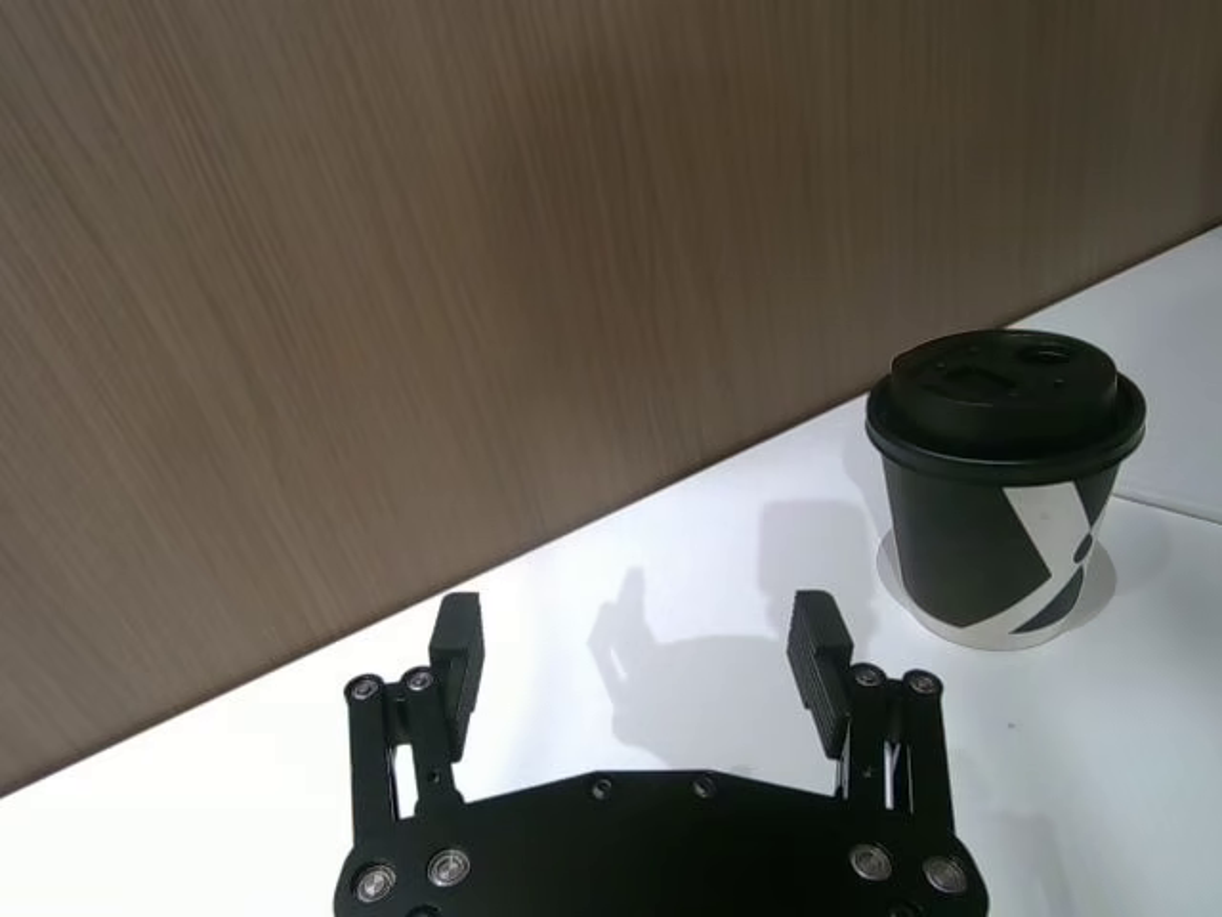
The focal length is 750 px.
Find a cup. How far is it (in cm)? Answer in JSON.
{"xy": [1003, 501], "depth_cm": 23.8}
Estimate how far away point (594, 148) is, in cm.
34.6
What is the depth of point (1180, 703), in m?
0.247
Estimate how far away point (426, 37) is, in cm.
29.7
